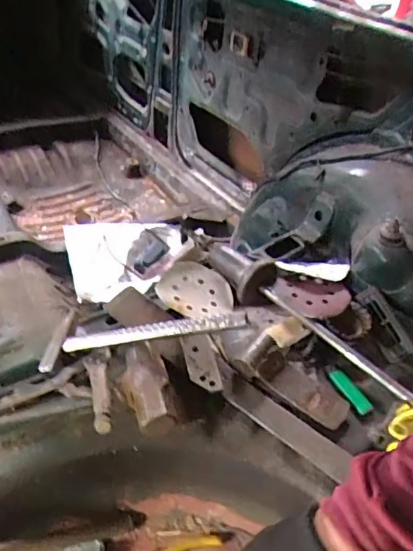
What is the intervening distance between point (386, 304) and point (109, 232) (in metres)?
0.750

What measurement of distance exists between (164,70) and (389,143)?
951mm

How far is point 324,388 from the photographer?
67.2cm

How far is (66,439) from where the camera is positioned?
23.50 inches

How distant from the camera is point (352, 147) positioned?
920 millimetres

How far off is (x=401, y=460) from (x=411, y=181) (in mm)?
543

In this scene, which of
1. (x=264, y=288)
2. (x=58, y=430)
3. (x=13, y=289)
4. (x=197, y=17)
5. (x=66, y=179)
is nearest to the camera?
(x=58, y=430)

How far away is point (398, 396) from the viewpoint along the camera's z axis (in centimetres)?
65.7

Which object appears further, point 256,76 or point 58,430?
point 256,76

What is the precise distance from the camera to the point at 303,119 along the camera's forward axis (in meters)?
1.071

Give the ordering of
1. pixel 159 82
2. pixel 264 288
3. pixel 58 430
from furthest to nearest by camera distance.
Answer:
1. pixel 159 82
2. pixel 264 288
3. pixel 58 430

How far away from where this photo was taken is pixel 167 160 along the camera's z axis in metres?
1.663

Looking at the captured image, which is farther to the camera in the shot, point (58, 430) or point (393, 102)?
point (393, 102)

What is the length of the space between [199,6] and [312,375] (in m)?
0.995

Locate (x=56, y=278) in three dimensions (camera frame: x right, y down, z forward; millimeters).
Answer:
(-363, 8, 1202)

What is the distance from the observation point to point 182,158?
5.219ft

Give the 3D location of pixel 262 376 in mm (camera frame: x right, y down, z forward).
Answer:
(75, 135, 659)

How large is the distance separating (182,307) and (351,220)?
1.091ft

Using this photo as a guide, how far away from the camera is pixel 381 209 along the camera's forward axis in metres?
0.760

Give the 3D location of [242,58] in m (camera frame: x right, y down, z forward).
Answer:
(0.083, -0.496, 1.158)

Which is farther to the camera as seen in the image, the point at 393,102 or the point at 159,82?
the point at 159,82

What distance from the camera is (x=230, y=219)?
1.401 m

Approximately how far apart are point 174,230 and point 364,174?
606 mm
